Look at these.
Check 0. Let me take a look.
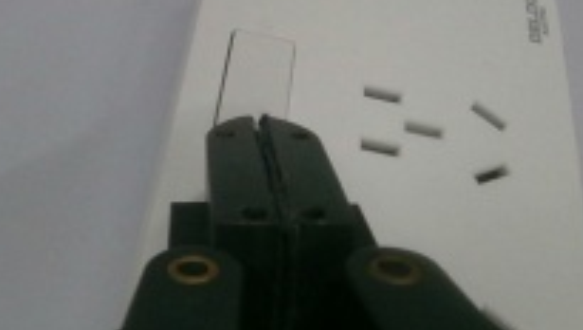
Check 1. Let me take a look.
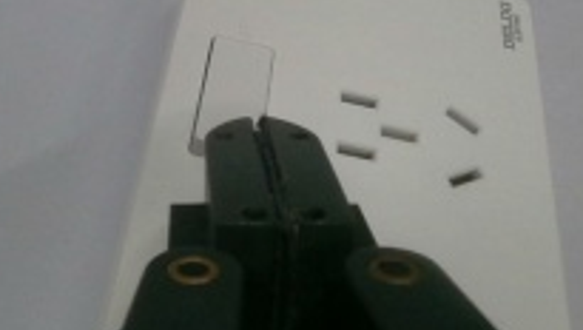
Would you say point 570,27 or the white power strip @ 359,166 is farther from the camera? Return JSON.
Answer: {"value": "point 570,27"}
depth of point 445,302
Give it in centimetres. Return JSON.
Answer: {"value_cm": 7.1}
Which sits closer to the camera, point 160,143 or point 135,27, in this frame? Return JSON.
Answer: {"value": "point 160,143"}
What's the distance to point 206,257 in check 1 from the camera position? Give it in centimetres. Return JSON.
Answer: {"value_cm": 7.4}
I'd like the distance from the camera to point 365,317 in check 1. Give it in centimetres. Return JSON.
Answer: {"value_cm": 6.9}
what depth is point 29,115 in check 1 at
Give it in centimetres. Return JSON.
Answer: {"value_cm": 14.1}
